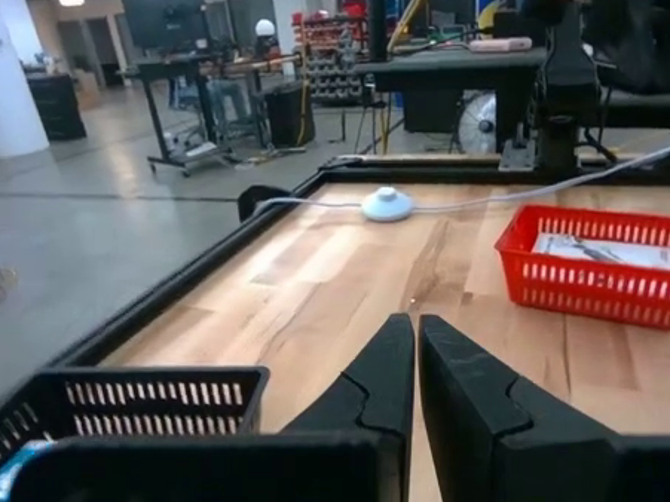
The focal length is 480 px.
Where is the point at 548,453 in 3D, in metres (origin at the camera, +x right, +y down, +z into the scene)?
(0.020, 0.019, 0.044)

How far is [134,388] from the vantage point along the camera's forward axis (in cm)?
31.7

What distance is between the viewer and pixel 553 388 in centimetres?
33.7

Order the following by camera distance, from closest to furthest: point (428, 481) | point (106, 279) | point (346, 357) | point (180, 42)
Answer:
point (428, 481) → point (346, 357) → point (106, 279) → point (180, 42)

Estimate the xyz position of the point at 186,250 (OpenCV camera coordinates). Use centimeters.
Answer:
(-70.5, -0.4, 235.6)

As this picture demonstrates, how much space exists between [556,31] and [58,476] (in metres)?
0.701

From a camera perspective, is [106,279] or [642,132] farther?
[106,279]

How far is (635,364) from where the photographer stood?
1.127ft

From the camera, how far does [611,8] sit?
0.335m

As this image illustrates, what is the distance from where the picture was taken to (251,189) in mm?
736

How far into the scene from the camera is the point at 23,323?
1.963 m

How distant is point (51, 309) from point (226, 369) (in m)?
2.045

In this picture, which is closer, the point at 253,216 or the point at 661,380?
the point at 661,380

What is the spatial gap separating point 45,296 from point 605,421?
7.615ft

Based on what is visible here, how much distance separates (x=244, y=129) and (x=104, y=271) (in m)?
2.002

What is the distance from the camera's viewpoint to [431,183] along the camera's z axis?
75.8 cm

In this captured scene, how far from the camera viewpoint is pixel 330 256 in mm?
573

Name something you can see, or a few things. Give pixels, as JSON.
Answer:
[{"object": "white printed packet", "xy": [605, 251]}]
